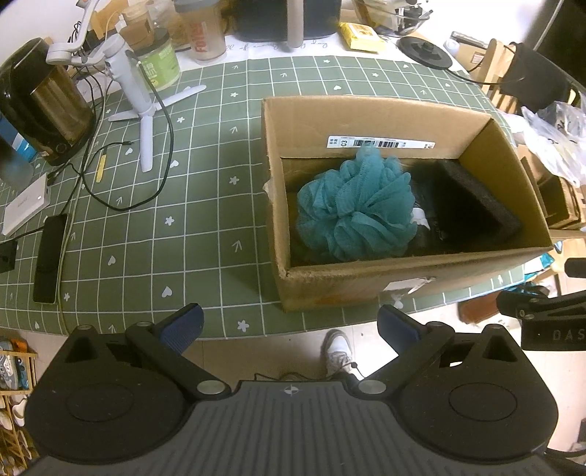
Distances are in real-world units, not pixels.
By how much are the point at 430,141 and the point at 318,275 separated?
0.226m

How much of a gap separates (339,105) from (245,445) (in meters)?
0.254

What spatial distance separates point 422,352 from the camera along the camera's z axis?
0.073 metres

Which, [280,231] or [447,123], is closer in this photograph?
[280,231]

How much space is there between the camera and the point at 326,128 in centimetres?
25.0

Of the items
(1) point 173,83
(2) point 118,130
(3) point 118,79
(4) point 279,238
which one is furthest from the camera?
(1) point 173,83

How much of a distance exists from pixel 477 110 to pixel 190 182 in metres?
0.623

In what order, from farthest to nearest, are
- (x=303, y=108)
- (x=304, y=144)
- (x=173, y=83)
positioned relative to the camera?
(x=173, y=83)
(x=304, y=144)
(x=303, y=108)

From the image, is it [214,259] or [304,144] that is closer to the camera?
[304,144]

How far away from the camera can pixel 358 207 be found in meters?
0.240

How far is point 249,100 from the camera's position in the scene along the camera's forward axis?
0.438m

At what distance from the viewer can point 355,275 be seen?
6.69 inches

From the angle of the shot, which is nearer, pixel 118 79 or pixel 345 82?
pixel 118 79

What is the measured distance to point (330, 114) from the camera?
23.5cm

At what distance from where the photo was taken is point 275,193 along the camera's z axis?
18.4cm

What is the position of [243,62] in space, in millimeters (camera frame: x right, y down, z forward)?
(-102, -387, 482)

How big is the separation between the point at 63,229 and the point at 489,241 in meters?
0.612

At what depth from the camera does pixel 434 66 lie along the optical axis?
496 mm

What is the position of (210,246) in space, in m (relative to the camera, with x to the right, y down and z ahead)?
(-0.106, 0.003, 0.348)

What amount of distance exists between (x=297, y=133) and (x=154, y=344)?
233 millimetres

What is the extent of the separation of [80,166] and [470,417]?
59.7cm

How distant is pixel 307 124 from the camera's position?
0.804 feet

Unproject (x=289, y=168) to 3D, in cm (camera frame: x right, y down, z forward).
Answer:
(-0.1, -8.5, 30.1)
